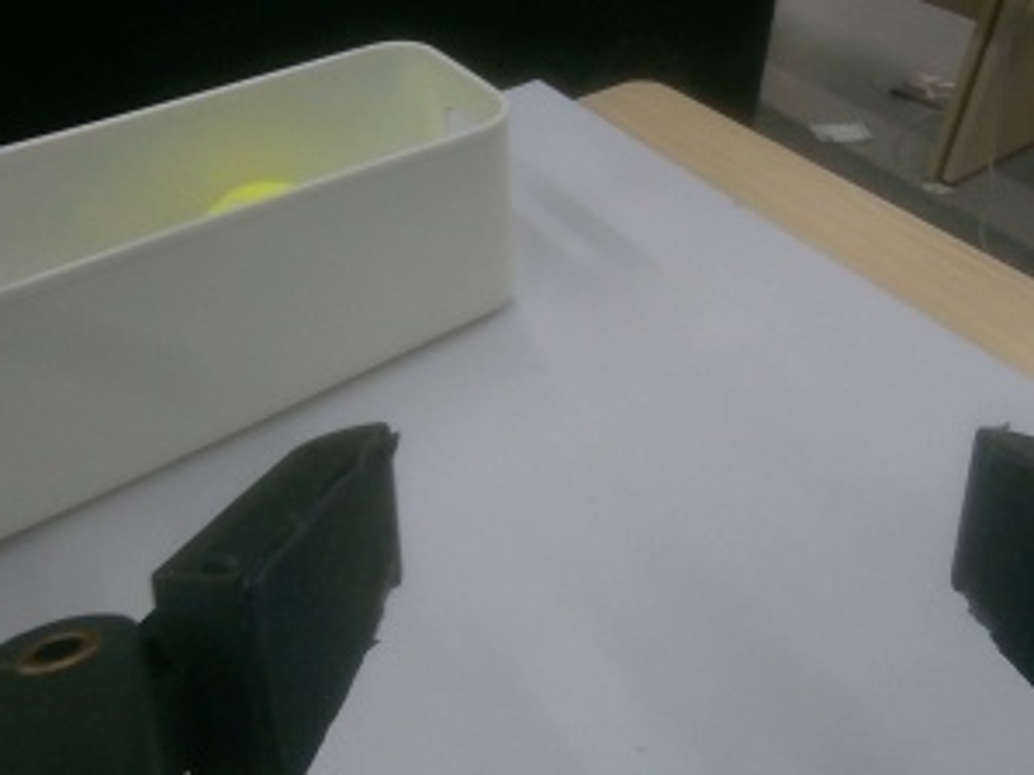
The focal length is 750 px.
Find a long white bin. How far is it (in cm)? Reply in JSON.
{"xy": [105, 323], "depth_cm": 23.9}
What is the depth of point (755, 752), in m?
0.222
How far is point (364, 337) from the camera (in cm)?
30.8
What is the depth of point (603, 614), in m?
0.252
